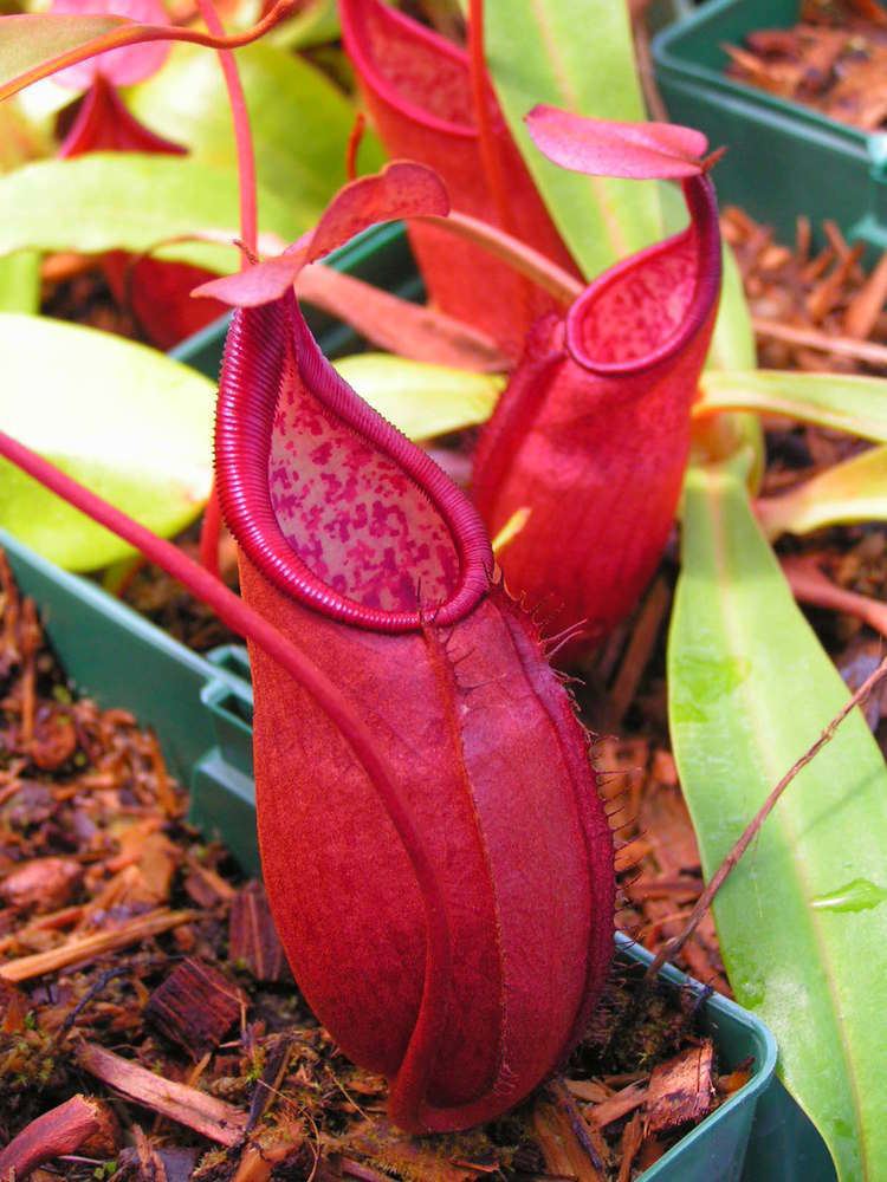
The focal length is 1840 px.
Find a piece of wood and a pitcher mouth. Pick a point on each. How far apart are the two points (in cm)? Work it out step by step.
Piece of wood: at (164, 1096), depth ≈ 28.0 cm
Pitcher mouth: at (376, 439), depth ≈ 25.1 cm
Difference across the image ≈ 10.3 cm
Depth difference = 28.0 - 25.1 = 2.9 cm
Distance = sqrt(difference across the image^2 + depth difference^2) = sqrt(10.3^2 + 2.9^2) = 10.7 cm
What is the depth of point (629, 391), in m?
0.306
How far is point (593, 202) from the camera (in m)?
0.380
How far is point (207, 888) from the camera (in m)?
0.330
